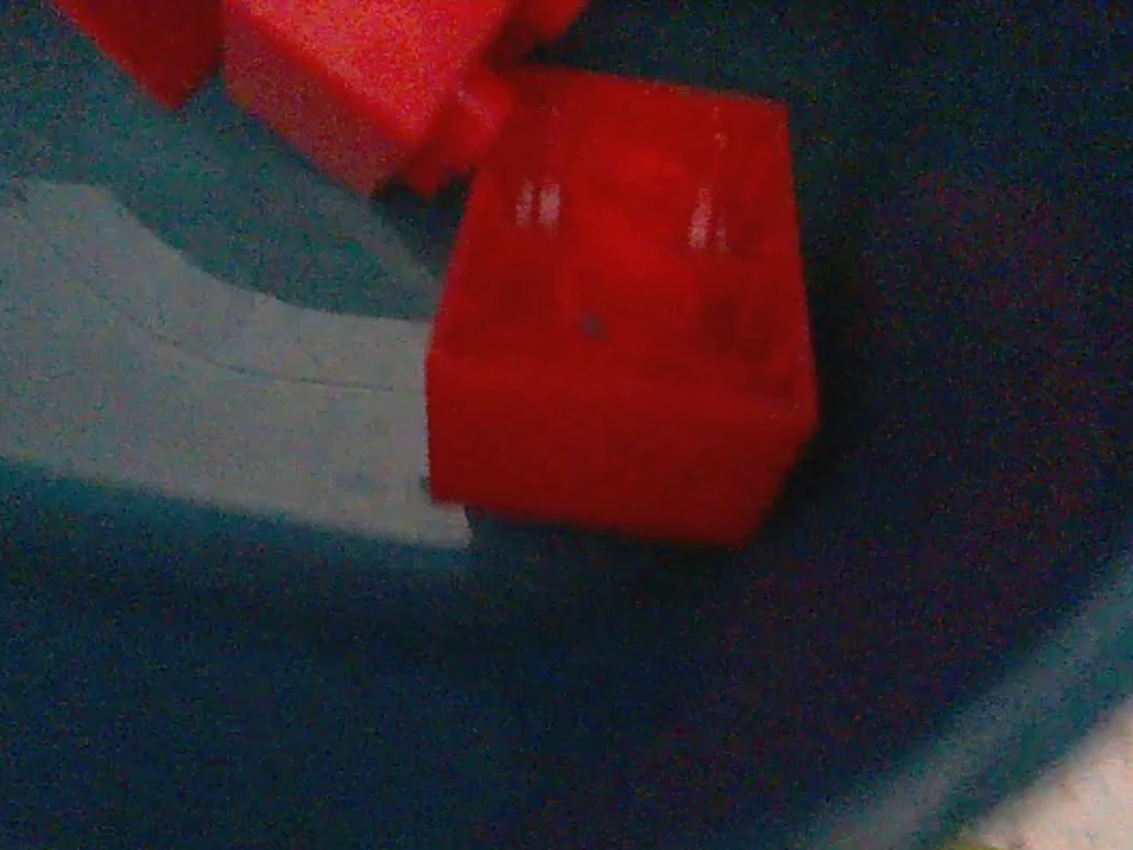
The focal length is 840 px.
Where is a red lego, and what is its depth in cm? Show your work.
Location: (622, 358)
Edge pixels: (448, 281), (809, 333)
Span in pixels = √((809 − 448)² + (333 − 281)²) = 365 px
Real span ≈ 3.1 cm
Distance = focal length × real span ÷ span in pixels = 840 × 3.1 ÷ 365 = 7.1 cm
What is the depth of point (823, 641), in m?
0.05
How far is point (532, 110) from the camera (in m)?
0.09
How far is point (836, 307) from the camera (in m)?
0.08
